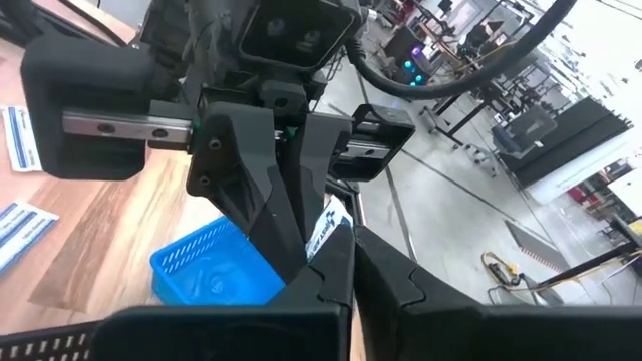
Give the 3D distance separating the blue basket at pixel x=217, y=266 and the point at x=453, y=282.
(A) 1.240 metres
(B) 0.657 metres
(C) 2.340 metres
(C) 2.340 metres
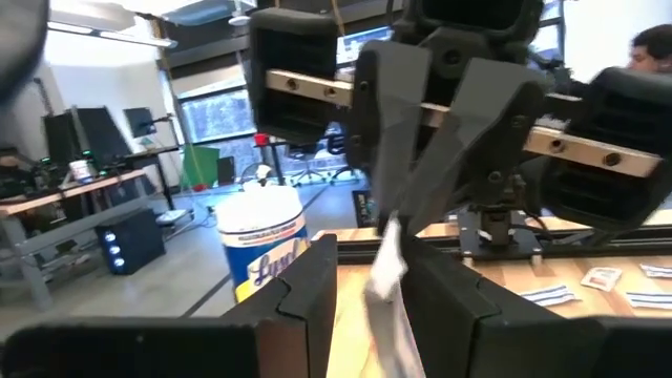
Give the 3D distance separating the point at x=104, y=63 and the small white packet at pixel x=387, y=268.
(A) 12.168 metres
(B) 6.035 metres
(B) 6.035 metres
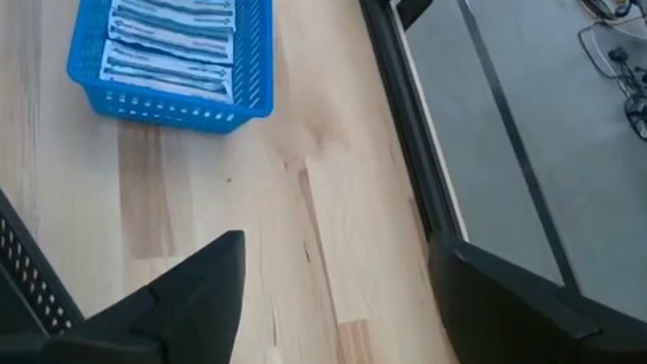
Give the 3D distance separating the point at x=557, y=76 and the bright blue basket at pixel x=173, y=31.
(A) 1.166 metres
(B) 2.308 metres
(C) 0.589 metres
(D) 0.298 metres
(B) 2.308 metres
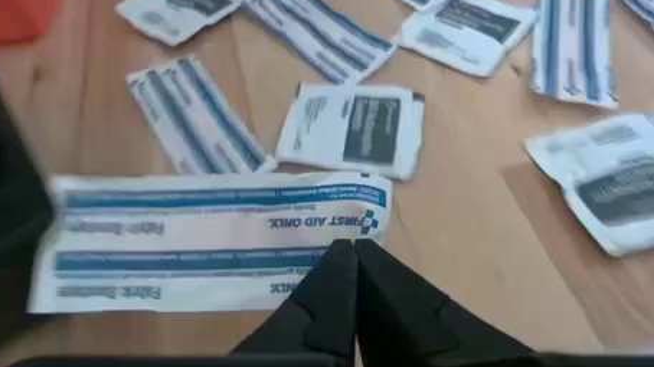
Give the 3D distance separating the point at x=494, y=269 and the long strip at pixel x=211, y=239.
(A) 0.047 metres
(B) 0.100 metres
(B) 0.100 metres
